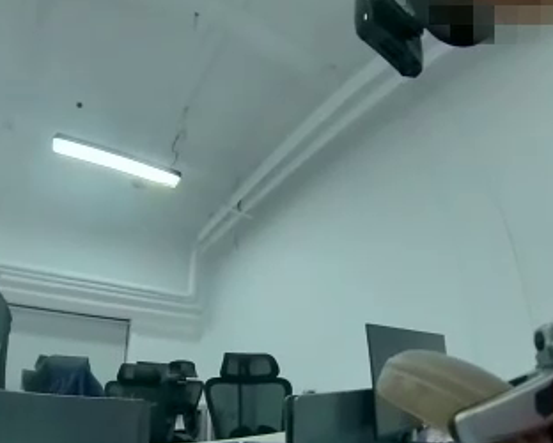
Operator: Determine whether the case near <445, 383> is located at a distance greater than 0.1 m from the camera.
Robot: yep
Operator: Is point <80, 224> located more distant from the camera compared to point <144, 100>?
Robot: yep
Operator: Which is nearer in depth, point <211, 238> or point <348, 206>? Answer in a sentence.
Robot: The closer one is point <348, 206>.
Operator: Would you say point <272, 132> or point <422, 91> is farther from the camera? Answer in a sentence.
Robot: Point <272, 132> is the farther one.
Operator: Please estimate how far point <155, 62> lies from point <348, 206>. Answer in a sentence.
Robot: It comes to 2.00 m.
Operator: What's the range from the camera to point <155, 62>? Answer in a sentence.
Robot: I'd estimate 2.14 m.
